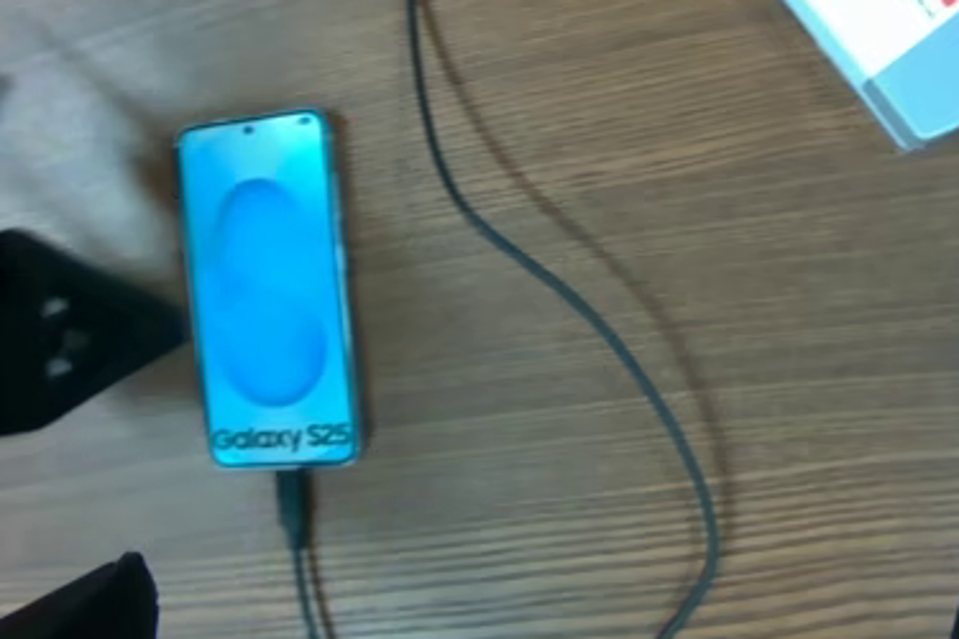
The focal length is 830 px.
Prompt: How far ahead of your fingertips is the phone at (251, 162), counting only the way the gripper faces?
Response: 26.1 cm.

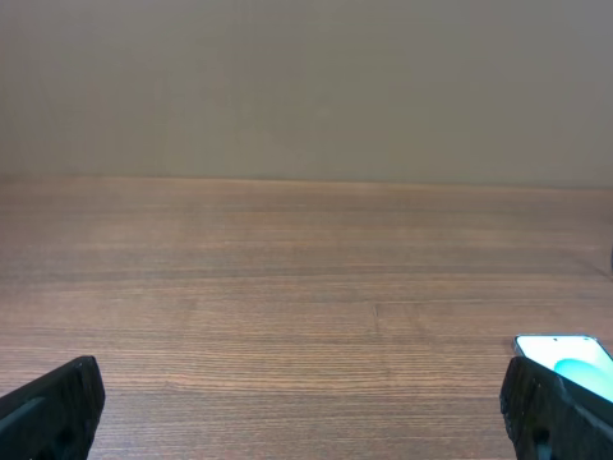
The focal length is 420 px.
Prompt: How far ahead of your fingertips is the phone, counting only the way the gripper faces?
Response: 17.9 cm.

